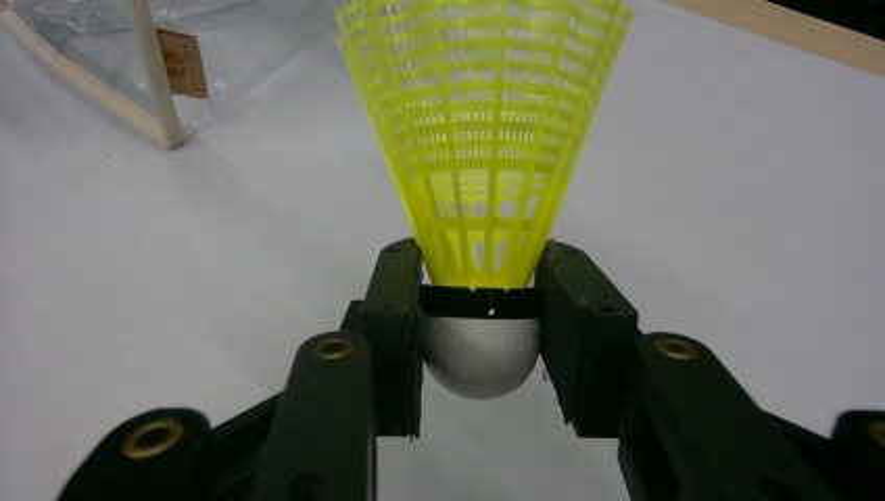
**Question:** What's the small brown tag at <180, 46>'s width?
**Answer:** 1.9 centimeters

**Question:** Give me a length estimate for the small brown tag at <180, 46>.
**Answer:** 3.0 centimeters

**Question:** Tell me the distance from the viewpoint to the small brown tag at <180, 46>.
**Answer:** 21.1 centimeters

